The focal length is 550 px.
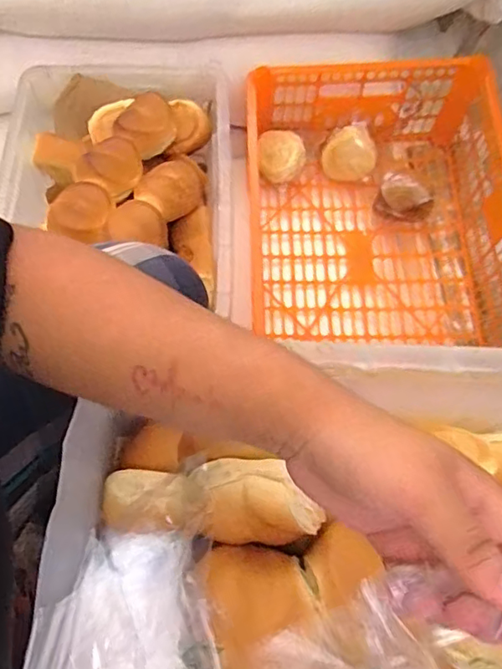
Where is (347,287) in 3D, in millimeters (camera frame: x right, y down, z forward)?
(127, -66, 795)

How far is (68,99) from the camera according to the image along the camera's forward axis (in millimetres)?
761

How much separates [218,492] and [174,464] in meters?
0.073

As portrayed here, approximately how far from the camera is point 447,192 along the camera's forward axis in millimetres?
868

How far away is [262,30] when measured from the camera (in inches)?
30.92

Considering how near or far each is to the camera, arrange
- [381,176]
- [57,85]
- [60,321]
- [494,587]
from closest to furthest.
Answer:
[494,587]
[60,321]
[57,85]
[381,176]

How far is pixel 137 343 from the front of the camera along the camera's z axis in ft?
0.855

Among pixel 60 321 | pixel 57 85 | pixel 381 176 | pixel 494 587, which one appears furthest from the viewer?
pixel 381 176

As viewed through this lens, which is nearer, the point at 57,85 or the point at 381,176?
the point at 57,85

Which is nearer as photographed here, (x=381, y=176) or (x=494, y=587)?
(x=494, y=587)

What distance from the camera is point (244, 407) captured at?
0.253 metres

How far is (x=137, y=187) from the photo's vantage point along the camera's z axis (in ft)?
2.204

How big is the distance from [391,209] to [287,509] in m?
0.578

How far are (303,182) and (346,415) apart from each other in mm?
682

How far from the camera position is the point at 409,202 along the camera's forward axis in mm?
792

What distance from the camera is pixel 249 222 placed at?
662mm

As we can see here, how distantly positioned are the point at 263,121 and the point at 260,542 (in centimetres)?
66.0

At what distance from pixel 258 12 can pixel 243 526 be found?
69.8 cm

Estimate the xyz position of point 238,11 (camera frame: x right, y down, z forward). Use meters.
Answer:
(-0.024, -0.442, 0.756)

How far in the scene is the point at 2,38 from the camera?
0.768 metres

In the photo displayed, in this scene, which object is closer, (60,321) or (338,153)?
(60,321)

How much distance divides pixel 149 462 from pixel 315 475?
19.7cm

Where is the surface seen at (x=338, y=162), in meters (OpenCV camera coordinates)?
(0.117, -0.250, 0.821)
